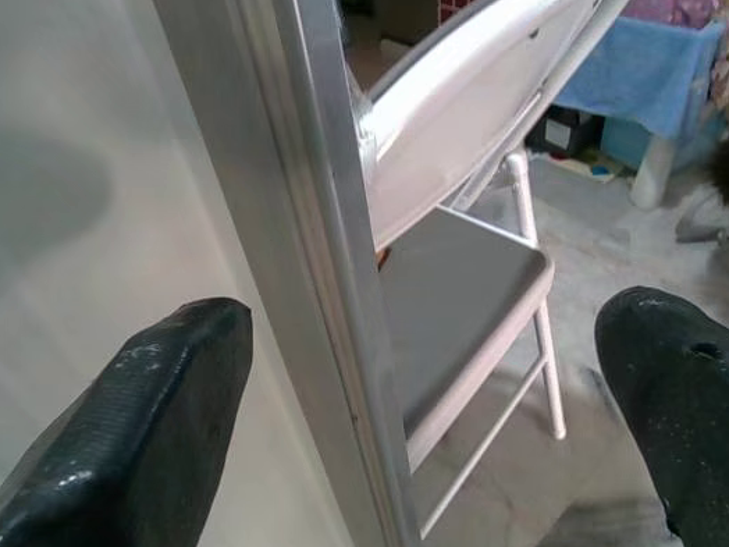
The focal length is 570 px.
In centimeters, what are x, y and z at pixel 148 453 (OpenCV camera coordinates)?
(-2.3, 2.0, 6.2)

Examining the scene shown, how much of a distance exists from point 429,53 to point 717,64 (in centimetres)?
116.2

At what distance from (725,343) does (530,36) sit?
11.08 inches

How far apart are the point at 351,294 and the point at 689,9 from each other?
119.9cm

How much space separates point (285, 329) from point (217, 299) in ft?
0.342

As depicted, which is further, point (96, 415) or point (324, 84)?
point (324, 84)

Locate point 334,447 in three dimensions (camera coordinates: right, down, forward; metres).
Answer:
(-0.014, 0.083, 0.268)

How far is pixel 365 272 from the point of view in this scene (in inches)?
7.79

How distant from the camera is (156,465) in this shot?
6.3 cm

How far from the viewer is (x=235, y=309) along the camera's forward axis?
0.099 meters

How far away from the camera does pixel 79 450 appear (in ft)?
0.196

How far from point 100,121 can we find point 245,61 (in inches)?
1.37

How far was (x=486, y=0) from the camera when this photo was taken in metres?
0.274

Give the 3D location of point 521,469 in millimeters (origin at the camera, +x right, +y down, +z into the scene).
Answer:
(248, 311, 872)

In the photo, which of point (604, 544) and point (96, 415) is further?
point (604, 544)

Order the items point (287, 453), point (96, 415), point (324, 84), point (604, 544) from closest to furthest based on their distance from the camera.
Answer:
point (96, 415)
point (324, 84)
point (287, 453)
point (604, 544)

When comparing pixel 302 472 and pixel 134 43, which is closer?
pixel 134 43

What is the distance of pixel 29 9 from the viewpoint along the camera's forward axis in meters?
0.110

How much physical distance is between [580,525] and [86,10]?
2.900 feet

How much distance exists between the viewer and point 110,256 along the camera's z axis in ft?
0.475

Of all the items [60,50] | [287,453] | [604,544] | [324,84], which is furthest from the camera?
[604,544]

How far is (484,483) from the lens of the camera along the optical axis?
2.831ft

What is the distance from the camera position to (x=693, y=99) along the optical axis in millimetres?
1119
